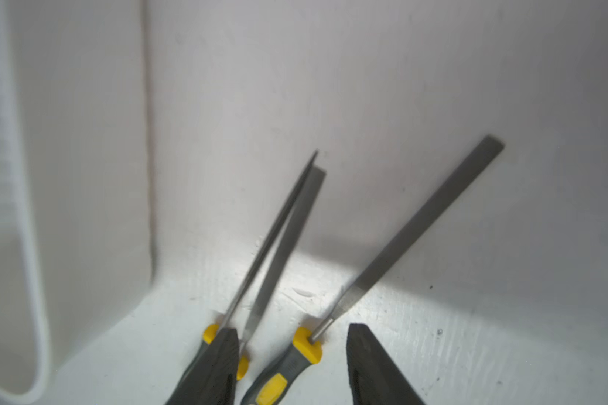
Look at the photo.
Prompt: Determine, in the wrist camera frame, whether the TCP must shift up or down to point straight at the files at (415, 223). Use a full sentence.
Response: Seen from the hand camera, aiming at the files at (415, 223) calls for a shift up.

Prompt: Robot hand: nearer to the storage box at (76, 154) or to the handle at (287, 367)? Use a full sentence.
Response: Between the storage box at (76, 154) and the handle at (287, 367), my fingertips are closest to the handle.

Prompt: How far does the arm still need to advance before the fingertips are even with the files at (415, 223)? Use a full sentence.
Response: The along-axis distance from the fingertips to the files at (415, 223) works out to 0.026 m.

Prompt: Figure out whether the files at (415, 223) lies left or right of the hand. Use a full sentence.
Response: Compared with the jaws, the files at (415, 223) is off to the right.

